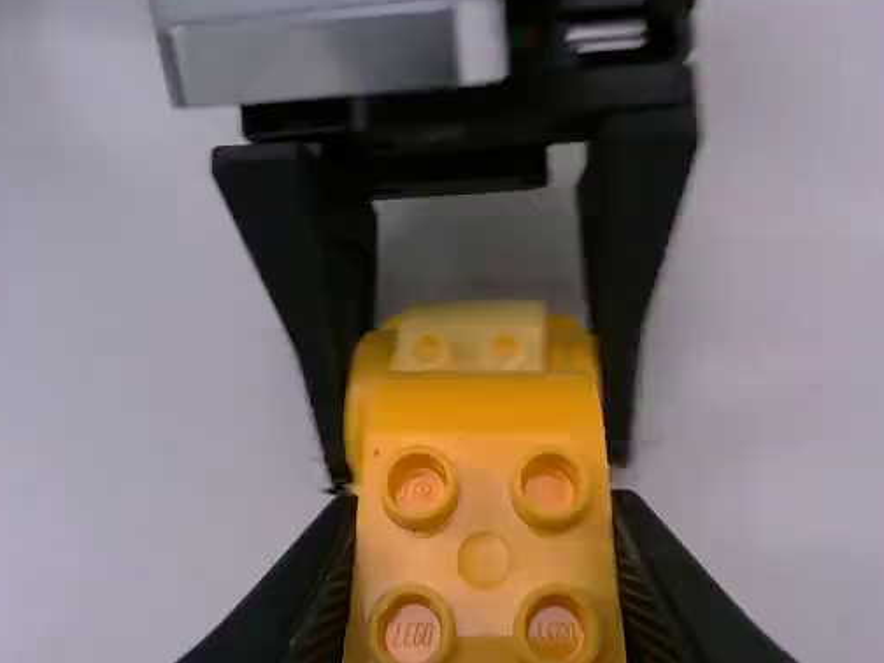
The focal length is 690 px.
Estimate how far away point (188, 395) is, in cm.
18.9
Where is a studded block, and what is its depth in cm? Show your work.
Position in the image: (483, 518)
Edge pixels: (358, 497), (611, 497)
Size in pixels = 611 - 358 = 253 px
Real size: about 3.2 cm
Distance = focal length * real size / size in pixels = 690 * 3.2 / 253 = 8.7 cm
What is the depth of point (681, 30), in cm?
13.8
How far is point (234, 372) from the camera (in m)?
0.19
